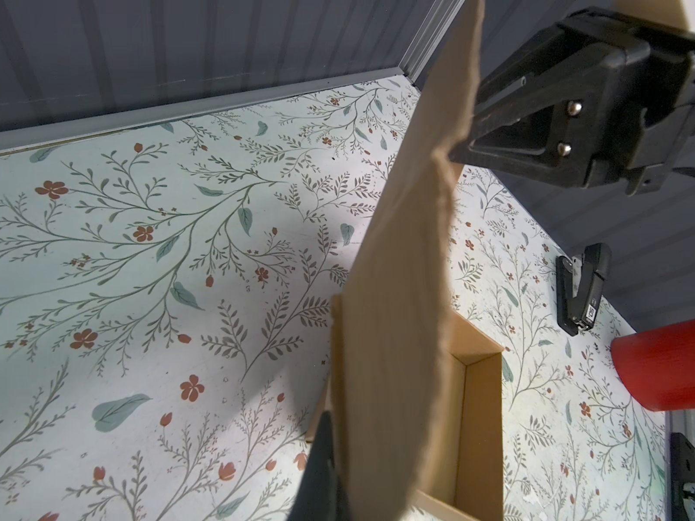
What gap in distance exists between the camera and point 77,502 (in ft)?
0.55

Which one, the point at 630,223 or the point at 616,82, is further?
the point at 630,223

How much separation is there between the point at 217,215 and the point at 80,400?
0.17m

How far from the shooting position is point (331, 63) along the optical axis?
501mm

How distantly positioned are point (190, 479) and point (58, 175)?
0.25 meters

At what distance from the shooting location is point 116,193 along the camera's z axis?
253 millimetres

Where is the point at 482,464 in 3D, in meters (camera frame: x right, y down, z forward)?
(0.117, 0.167, 0.261)

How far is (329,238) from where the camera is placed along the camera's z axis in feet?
1.11

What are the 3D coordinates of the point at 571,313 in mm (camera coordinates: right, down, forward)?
(337, 75, 457)

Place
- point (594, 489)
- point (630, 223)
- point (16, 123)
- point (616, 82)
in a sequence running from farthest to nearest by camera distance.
point (630, 223), point (594, 489), point (16, 123), point (616, 82)

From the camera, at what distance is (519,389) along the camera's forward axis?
36.5 centimetres

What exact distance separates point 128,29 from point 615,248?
80.7cm

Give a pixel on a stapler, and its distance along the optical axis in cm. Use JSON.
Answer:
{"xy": [581, 289], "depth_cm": 46.7}

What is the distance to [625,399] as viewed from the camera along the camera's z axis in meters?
0.45

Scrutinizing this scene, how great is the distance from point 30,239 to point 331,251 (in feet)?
0.83

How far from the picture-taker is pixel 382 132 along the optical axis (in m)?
0.48

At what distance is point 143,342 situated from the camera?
0.704 ft

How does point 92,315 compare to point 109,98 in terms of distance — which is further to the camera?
point 109,98
